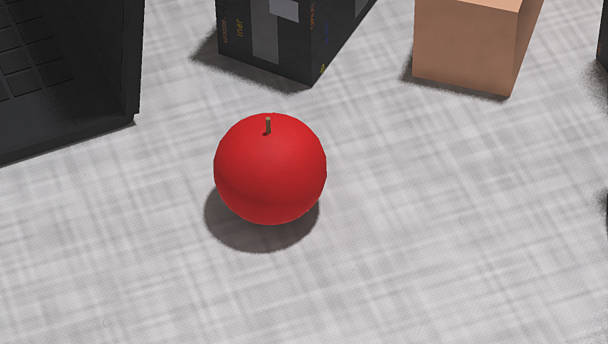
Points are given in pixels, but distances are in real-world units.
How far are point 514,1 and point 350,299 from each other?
19.1 cm

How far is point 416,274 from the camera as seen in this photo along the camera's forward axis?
0.960 meters

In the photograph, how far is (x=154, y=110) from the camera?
3.425 ft

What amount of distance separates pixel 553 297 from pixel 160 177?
22.3cm

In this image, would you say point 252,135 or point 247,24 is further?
point 247,24

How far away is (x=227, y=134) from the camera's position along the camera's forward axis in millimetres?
966

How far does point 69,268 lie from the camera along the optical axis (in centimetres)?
96.6

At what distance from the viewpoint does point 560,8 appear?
3.598 ft

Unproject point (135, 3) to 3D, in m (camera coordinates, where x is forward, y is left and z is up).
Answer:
(0.973, 0.088, 0.088)

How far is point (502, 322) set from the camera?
0.938 m

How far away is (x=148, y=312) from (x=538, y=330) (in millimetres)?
198

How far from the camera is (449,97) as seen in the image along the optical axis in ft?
3.436

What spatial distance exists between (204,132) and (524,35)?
0.189 meters

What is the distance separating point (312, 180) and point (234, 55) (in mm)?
140

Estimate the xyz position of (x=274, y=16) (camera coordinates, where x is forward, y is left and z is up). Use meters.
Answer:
(1.028, 0.016, 0.086)

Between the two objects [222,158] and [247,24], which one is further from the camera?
[247,24]

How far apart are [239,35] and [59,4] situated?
11.4 cm

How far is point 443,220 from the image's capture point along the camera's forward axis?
985 millimetres

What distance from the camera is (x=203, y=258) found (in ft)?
3.181

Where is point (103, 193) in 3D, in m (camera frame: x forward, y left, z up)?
(1.002, 0.108, -0.012)
